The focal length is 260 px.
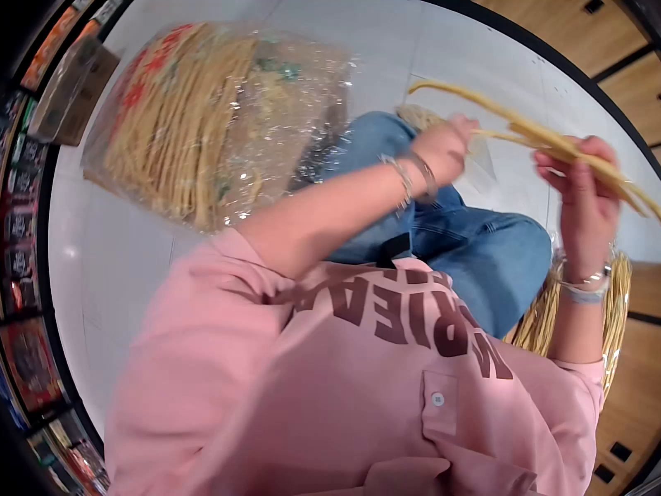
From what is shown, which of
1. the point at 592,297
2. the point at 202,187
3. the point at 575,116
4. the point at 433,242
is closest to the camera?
the point at 592,297

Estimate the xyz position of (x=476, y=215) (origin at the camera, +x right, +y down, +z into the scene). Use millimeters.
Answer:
(331, -76, 509)

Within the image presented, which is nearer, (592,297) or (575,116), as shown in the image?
(592,297)

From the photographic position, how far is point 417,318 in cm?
20.8

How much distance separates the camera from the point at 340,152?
1.230 feet

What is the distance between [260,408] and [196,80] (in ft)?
1.513

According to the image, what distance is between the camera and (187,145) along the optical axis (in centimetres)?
33.5

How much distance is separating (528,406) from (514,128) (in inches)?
9.58

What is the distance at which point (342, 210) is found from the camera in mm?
213

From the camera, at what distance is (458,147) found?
0.780 ft

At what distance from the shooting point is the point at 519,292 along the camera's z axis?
0.379m

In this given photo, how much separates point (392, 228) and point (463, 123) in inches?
8.46

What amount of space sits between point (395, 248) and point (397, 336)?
259 mm

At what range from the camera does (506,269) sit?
0.390 m

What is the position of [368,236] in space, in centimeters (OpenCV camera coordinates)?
(6.0, -1.8, 40.2)

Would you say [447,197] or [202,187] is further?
[447,197]

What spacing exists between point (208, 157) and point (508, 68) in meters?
1.110

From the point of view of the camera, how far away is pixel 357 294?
0.663 ft

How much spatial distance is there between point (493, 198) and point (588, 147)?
63.7cm

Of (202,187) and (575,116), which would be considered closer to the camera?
(202,187)

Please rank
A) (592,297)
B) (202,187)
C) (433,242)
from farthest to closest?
(433,242)
(202,187)
(592,297)

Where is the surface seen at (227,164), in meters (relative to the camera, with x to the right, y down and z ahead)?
(-0.171, -0.135, 0.379)

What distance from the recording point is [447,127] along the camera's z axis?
247 millimetres
